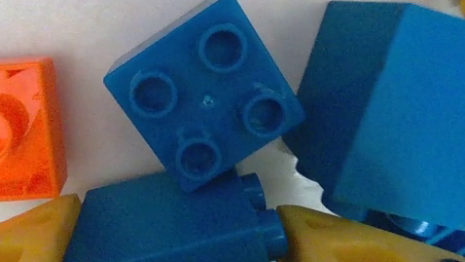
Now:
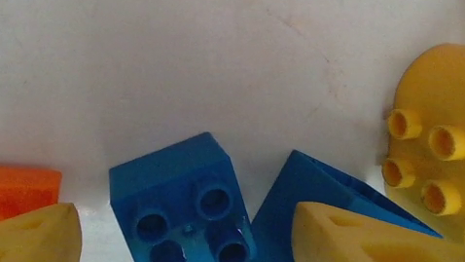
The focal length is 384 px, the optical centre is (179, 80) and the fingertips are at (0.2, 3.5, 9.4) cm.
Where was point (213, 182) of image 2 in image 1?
[215, 24]
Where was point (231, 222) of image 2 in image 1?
[255, 78]
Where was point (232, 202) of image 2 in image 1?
[247, 45]
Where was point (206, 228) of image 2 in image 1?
[229, 93]
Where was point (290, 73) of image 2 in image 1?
out of view
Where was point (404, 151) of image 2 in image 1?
out of view
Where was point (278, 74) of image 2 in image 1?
out of view
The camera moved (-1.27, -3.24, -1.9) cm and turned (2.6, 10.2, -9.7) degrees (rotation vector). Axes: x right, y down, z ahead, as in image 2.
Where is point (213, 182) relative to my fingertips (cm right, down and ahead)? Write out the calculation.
In image 1: (215, 24)
Lens distortion: small
Without the rotation = (215, 24) rotated by (-2.6, -10.2, 9.7) degrees = (154, 43)
Parallax in y = 43 - 182 = -139 px
Pixels from centre = 43 - 80 = -37 px
Depth = (focal length × move down - pixels from centre × move ahead) / parallax = (384 × (-3.24) - (-37) × (-1.9)) / (-139) = (-1244.16 - 70.3) / (-139) = -1314.46 / (-139) = 9.5 cm
Right of the camera = (x - centre x) × depth / focal length = (213 - 179) × 9.5 / 384 = 0.8 cm
Down from the camera = (y - centre y) × depth / focal length = (182 - 80) × 9.5 / 384 = 2.5 cm
From the fingertips = (right, down, depth) - fingertips = (0.8, 2.5, 9.5) - (0.2, 3.5, 9.4) = (0.6, -1.0, 0.1) cm
Would closing now pinch that exact spot? yes
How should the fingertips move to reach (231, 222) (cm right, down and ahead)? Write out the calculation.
In image 1: (255, 78)
Lens distortion: small
Without the rotation = (255, 78) rotated by (-2.6, -10.2, 9.7) degrees = (184, 102)
Parallax in y = 102 - 222 = -120 px
Pixels from centre = 102 - 80 = 22 px
Depth = (focal length × move down - pixels from centre × move ahead) / parallax = (384 × (-3.24) - 22 × (-1.9)) / (-120) = (-1244.16 - (-41.8)) / (-120) = -1202.36 / (-120) = 10.0 cm
Right of the camera = (x - centre x) × depth / focal length = (231 - 179) × 10.0 / 384 = 1.4 cm
Down from the camera = (y - centre y) × depth / focal length = (222 - 80) × 10.0 / 384 = 3.7 cm
From the fingertips = (right, down, depth) - fingertips = (1.4, 3.7, 10.0) - (0.2, 3.5, 9.4) = (1.2, 0.2, 0.6) cm
Would closing now pinch that exact spot? yes
